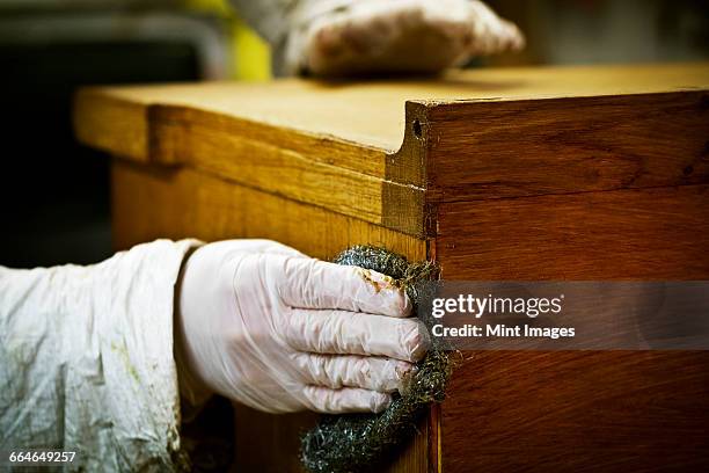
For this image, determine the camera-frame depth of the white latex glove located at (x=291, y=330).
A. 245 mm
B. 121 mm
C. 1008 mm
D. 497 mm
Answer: C.
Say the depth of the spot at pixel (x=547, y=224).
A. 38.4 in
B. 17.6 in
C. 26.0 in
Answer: A.
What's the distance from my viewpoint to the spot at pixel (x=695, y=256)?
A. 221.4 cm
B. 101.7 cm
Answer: B.
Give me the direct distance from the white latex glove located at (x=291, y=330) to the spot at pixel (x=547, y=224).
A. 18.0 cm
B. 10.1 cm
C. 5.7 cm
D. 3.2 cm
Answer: A.
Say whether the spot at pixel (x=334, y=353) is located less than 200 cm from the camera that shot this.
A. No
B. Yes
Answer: B.
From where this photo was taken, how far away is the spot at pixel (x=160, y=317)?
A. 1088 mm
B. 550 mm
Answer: A.
